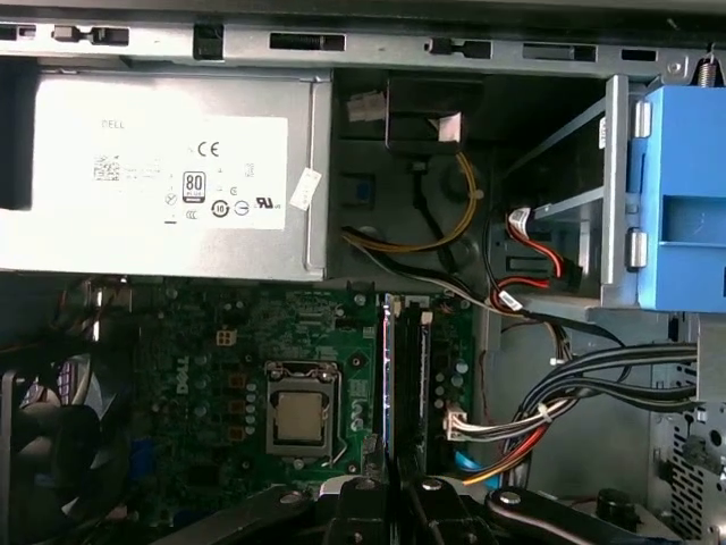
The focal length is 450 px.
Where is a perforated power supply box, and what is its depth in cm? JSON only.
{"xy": [165, 173], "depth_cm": 17.1}
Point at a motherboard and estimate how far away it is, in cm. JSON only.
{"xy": [255, 396], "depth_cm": 31.1}
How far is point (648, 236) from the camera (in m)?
0.164
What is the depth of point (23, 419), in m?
0.182
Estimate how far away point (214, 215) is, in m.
0.171
